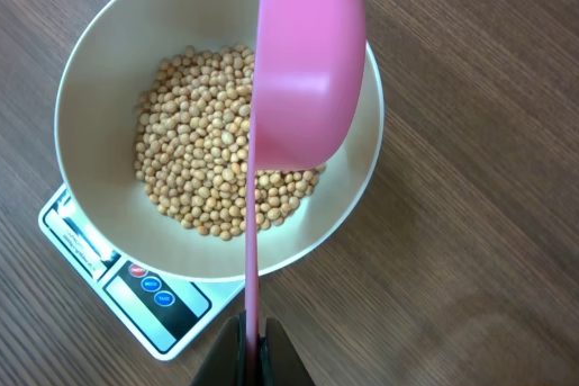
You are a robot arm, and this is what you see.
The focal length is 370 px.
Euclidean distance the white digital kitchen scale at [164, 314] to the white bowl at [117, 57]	0.173m.
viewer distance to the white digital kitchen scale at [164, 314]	0.261m.
